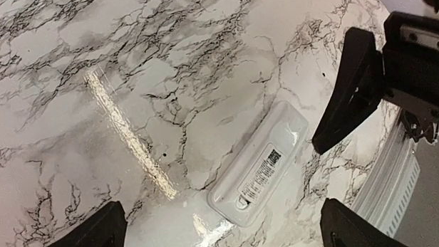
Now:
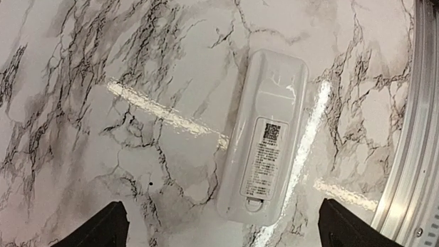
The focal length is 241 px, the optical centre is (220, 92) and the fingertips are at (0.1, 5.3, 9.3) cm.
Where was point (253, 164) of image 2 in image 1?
[254, 172]
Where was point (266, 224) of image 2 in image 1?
[241, 225]
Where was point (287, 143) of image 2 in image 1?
[280, 170]
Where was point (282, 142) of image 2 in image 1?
[278, 166]
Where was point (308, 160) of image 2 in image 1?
[283, 193]
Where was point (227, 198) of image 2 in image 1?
[224, 190]
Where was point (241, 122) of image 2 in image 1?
[255, 141]
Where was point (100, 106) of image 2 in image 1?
[153, 75]
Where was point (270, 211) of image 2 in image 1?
[251, 213]
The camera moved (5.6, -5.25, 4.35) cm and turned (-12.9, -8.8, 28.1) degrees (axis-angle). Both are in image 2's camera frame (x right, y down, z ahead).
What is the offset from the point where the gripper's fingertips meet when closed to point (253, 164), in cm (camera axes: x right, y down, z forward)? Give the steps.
Match in image 1: (254, 172)
Lens distortion: small
Without the rotation = (254, 172) rotated by (12.9, 8.8, -28.1) degrees = (311, 85)
Disparity in y = 85 - 164 = -79 px
Pixels from centre = 85 - 92 = -7 px
Depth = (focal length * move down - pixels from centre * move ahead) / disparity = (241 * (-5.25) - (-7) * 4.35) / (-79) = (-1265.25 - (-30.45)) / (-79) = -1234.8 / (-79) = 15.6 cm
Right of the camera: about 2.2 cm
Down from the camera: about 4.9 cm
Offset = (right, down, depth) - fingertips = (2.2, 4.9, 15.6) - (0.1, 5.3, 9.3) = (2.1, -0.4, 6.3) cm
Would the fingertips close on that exact spot? no
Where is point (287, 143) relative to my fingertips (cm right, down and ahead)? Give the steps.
Match in image 1: (280, 170)
Lens distortion: small
Without the rotation = (280, 170) rotated by (12.9, 8.8, -28.1) degrees = (335, 71)
Disparity in y = 71 - 143 = -72 px
Pixels from centre = 71 - 92 = -21 px
Depth = (focal length * move down - pixels from centre * move ahead) / disparity = (241 * (-5.25) - (-21) * 4.35) / (-72) = (-1265.25 - (-91.35)) / (-72) = -1173.9 / (-72) = 16.3 cm
Right of the camera: about 4.8 cm
Down from the camera: about 3.6 cm
Offset = (right, down, depth) - fingertips = (4.8, 3.6, 16.3) - (0.1, 5.3, 9.3) = (4.7, -1.7, 7.0) cm
Would the fingertips close on that exact spot? no
